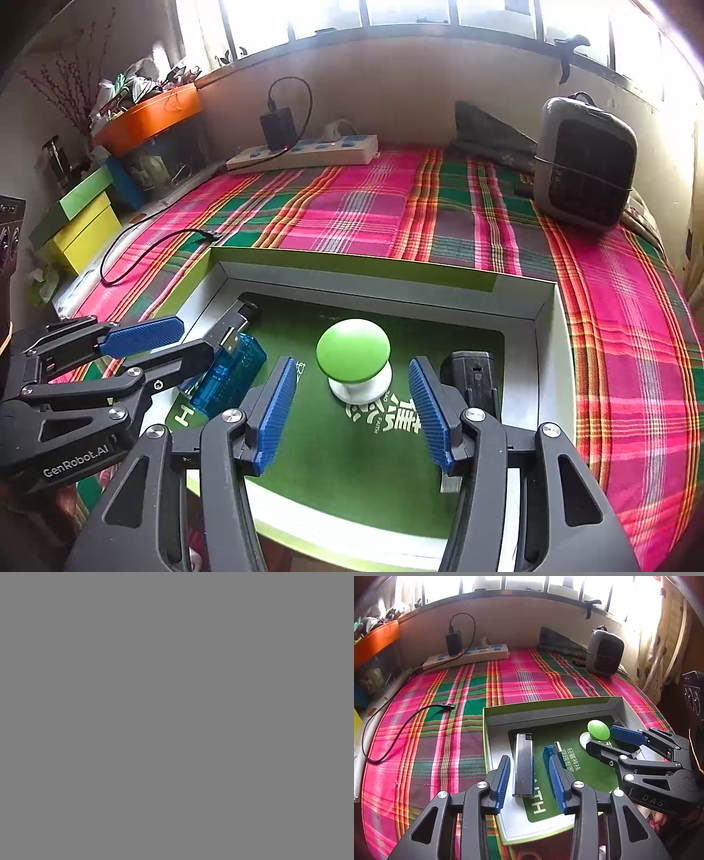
**distance from camera to pixel x=423, y=384? I need it in cm.**
9.6 cm

**How far away does the black block at x=473, y=378 sit from the point where this was shot? I need it in cm.**
11.0 cm

**depth from camera for the lighter at x=240, y=315
I need it in cm.**
17.0 cm

**Is pixel x=434, y=214 set back farther from the camera than pixel x=400, y=111? (yes/no)**
no

